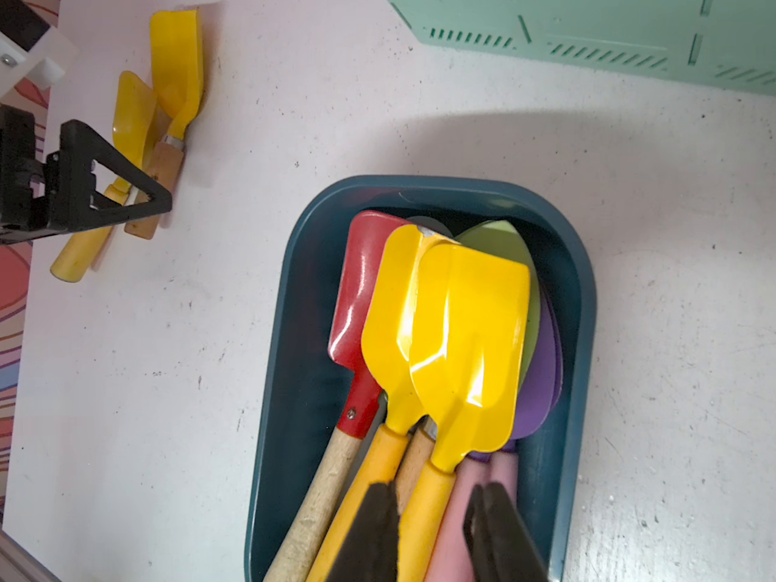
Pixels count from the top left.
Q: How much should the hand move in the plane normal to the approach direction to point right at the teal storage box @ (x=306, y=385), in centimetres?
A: It's 8.7 centimeters left and 8.4 centimeters down in the gripper's frame.
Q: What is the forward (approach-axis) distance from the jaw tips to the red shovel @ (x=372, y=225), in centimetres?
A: Estimated 15.3 centimeters.
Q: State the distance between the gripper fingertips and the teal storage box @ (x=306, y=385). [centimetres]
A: 18.3 centimeters in a straight line.
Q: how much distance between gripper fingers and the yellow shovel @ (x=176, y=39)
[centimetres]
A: 42.5 centimeters.
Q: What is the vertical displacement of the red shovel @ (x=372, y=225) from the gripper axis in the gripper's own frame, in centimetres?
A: Offset is 0.9 centimeters up.
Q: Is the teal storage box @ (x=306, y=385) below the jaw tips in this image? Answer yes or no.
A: No.
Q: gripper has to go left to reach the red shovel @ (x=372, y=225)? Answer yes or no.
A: Yes
